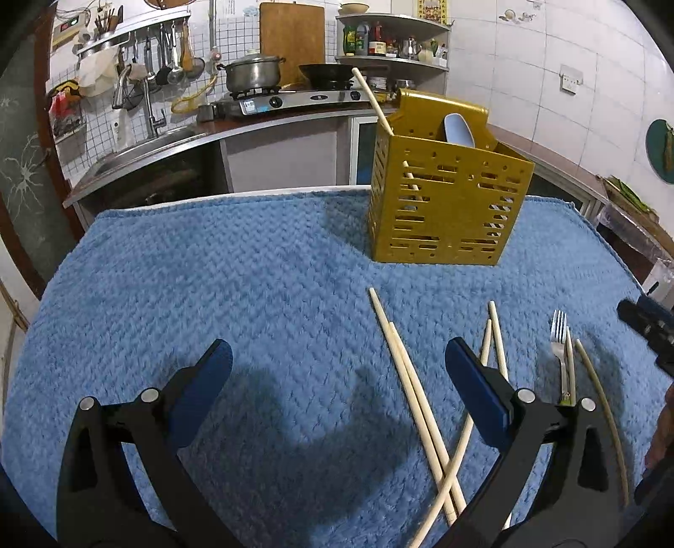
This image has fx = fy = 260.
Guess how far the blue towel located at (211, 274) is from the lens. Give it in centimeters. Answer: 24.4 cm, roughly.
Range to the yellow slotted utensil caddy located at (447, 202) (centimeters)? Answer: That's 21.8 cm.
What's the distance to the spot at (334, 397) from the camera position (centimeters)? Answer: 16.2 cm from the camera.
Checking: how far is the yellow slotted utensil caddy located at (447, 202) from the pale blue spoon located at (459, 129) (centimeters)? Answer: Close to 9.5 cm.
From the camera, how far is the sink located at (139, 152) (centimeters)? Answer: Around 71.8 cm.
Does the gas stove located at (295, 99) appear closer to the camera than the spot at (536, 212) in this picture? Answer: no
